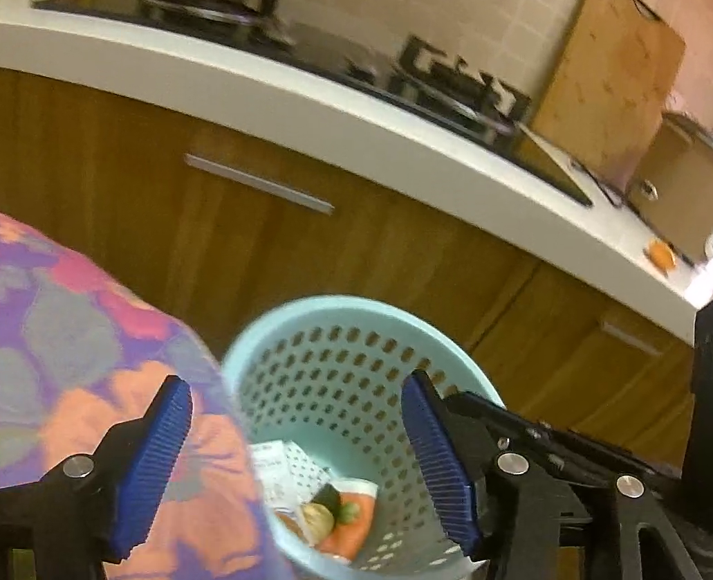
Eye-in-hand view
hey which is further back, the spot at 575,475 or the spot at 462,56
=> I think the spot at 462,56.
depth of the spot at 135,131
=> 34.5 cm or so.
What's the camera depth reading for the spot at 345,489?
=> Maybe 46.5 cm.
The spot at 279,56 is how far from the spot at 575,475?
=> roughly 41.6 cm
